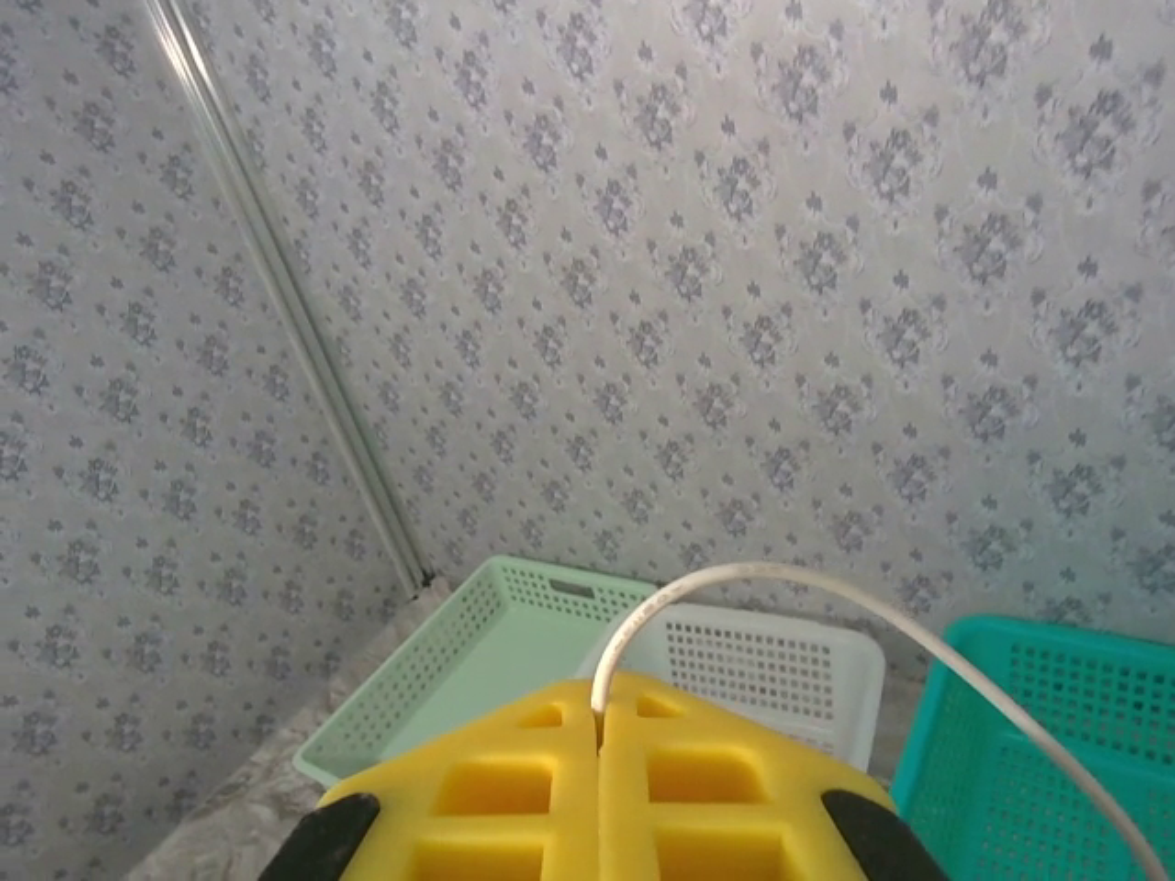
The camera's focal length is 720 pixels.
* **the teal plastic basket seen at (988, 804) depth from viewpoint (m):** 0.58
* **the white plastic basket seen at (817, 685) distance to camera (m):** 0.65
